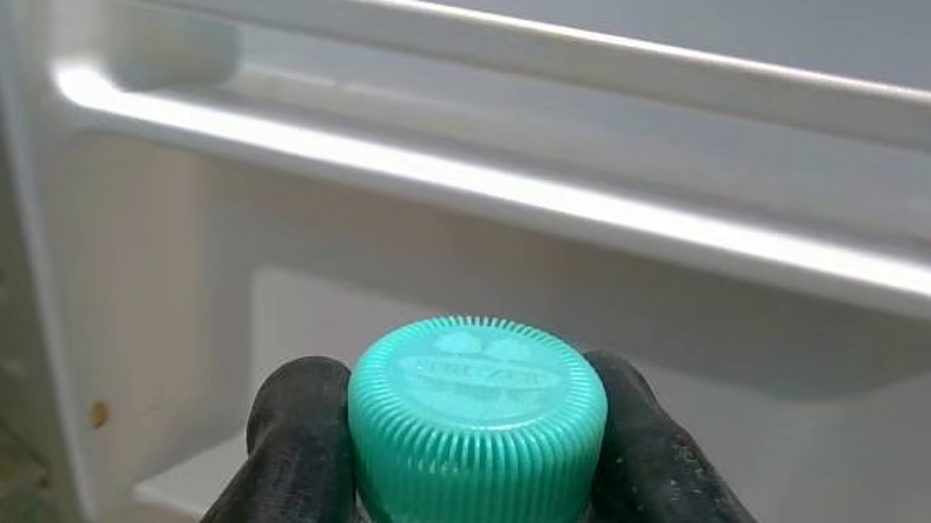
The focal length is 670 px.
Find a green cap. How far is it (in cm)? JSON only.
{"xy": [477, 415], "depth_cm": 7.2}
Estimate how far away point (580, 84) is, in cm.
18.9
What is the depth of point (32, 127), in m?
0.246
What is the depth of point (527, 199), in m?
0.224
